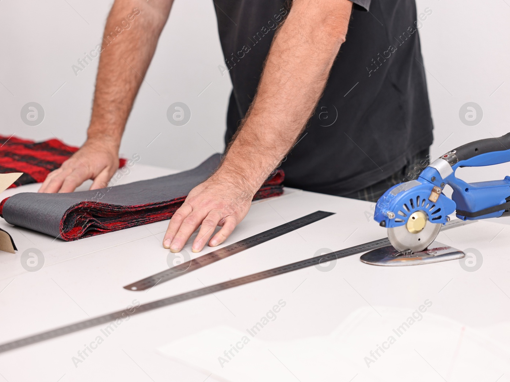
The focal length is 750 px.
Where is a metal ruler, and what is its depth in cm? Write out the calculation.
Pixel: (225, 250)
Endpoints: (128, 289), (329, 212)
Apparent size = sqrt((329 - 128)**2 + (289 - 212)**2) = 215 px
Real size ~ 32.7 cm
Distance from the camera = focal length * real size / apparent size = 750 * 32.7 / 215 = 114.1 cm
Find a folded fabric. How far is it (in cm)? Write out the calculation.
Pixel: (113, 203)
Endpoints: (5, 219), (284, 177)
Apparent size = sqrt((284 - 5)**2 + (219 - 177)**2) = 282 px
Real size ~ 46.7 cm
Distance from the camera = focal length * real size / apparent size = 750 * 46.7 / 282 = 124.2 cm
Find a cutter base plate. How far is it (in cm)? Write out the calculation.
Pixel: (411, 256)
Endpoints: (360, 259), (464, 253)
Apparent size = sqrt((464 - 360)**2 + (259 - 253)**2) = 104 px
Real size ~ 15.3 cm
Distance from the camera = focal length * real size / apparent size = 750 * 15.3 / 104 = 110.3 cm
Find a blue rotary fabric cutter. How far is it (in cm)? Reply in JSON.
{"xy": [467, 200], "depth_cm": 111.4}
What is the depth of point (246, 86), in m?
1.611
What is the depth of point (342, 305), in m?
0.969
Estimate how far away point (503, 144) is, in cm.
112.3
